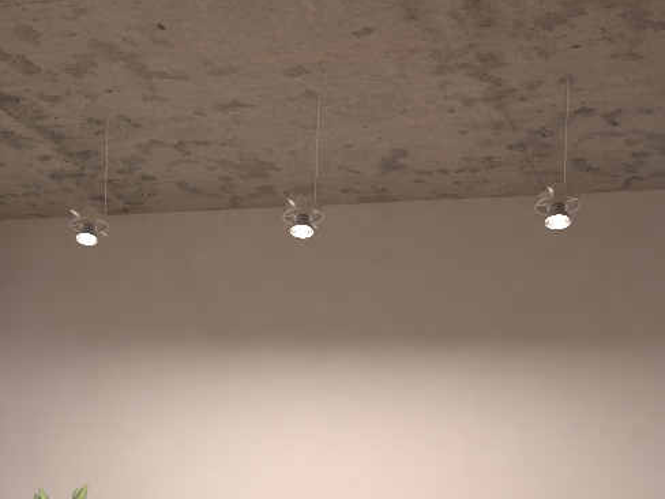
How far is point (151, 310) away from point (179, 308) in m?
0.13

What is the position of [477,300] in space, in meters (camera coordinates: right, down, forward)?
(0.54, 0.19, 4.56)

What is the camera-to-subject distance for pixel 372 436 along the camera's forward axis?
4505mm

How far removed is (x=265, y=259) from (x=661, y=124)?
1.69 meters

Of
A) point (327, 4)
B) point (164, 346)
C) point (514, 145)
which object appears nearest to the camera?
point (327, 4)

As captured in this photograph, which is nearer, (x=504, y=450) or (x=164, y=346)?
(x=504, y=450)

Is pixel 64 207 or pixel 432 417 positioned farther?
pixel 64 207

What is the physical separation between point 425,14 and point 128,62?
1030mm

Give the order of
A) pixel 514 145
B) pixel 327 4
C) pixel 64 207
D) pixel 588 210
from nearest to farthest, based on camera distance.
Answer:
pixel 327 4, pixel 514 145, pixel 588 210, pixel 64 207

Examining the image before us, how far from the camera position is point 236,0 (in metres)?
3.59

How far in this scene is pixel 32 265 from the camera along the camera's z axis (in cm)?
539

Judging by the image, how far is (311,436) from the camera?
15.1 ft

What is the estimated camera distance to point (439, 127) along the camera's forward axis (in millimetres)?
4195

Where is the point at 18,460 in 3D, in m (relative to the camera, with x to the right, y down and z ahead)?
(-1.35, 0.89, 5.05)

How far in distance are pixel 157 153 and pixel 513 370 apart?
157 centimetres

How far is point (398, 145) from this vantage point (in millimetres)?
4358

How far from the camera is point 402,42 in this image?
3.71m

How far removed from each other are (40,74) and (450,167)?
1480mm

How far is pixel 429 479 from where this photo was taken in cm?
436

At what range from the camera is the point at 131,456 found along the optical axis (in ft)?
15.9

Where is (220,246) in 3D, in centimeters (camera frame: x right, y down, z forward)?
(-47, -1, 506)

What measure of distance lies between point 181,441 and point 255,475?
0.37 metres
